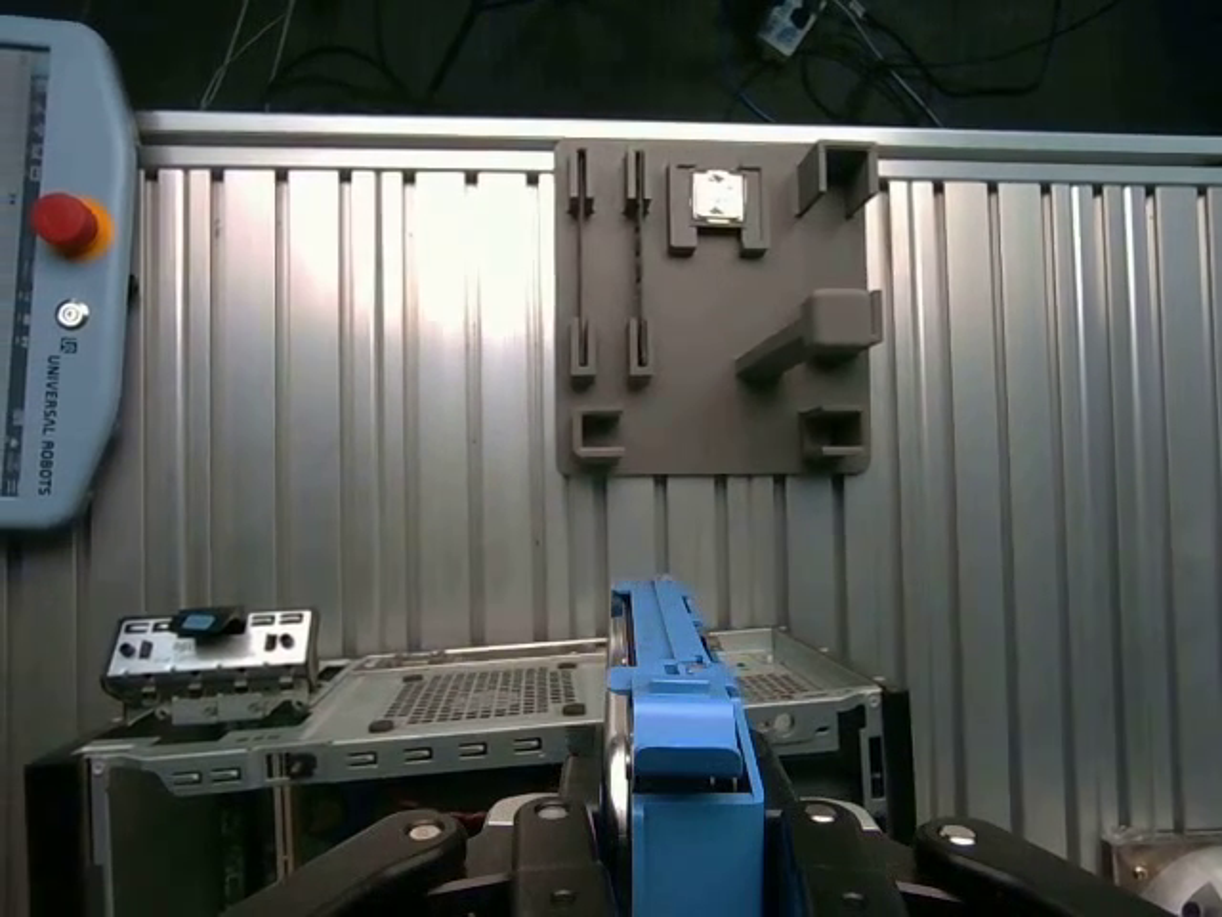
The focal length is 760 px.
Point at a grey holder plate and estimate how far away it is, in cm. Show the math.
Location: (715, 342)
Endpoints: (717, 473), (720, 145)
Size in pixels = √((720 - 717)² + (473 - 145)²) = 328 px
Real size ≈ 21.5 cm
Distance from the camera = focal length · real size / size in pixels = 760 · 21.5 / 328 = 49.8 cm
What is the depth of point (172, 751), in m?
0.302
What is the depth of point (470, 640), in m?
0.478
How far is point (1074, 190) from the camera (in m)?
0.526
